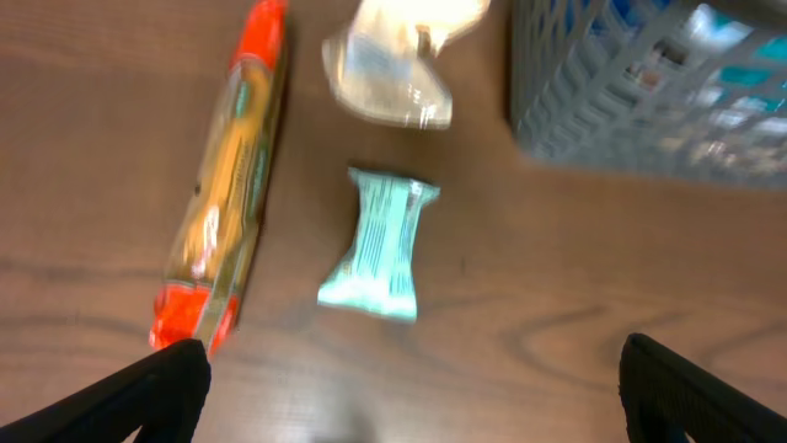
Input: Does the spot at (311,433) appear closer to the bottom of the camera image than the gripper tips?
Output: Yes.
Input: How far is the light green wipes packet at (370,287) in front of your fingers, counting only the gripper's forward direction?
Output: ~210 mm.
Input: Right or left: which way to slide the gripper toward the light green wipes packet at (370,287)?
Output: Left.
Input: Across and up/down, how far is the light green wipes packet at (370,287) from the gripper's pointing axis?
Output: Left: 21 mm; down: 127 mm.
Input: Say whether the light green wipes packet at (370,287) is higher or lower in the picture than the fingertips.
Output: Higher.
